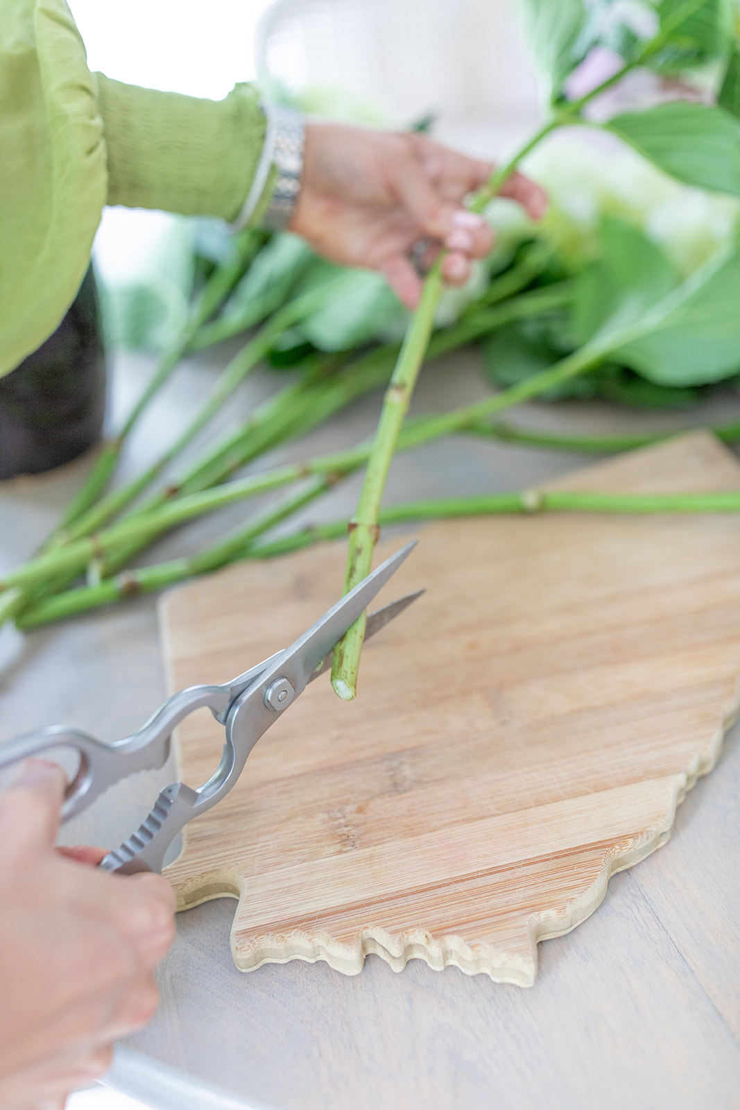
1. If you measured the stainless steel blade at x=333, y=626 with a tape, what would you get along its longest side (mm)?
85 millimetres
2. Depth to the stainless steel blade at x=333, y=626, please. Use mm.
535 millimetres
